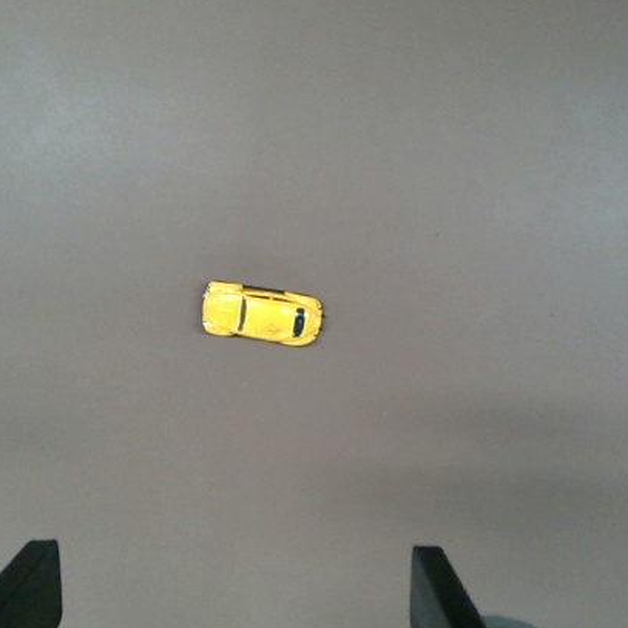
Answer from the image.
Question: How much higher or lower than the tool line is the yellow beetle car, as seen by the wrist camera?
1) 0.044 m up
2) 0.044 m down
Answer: 1) 0.044 m up

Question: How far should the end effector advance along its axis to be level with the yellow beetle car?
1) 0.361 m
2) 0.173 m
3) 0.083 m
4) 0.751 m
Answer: 1) 0.361 m

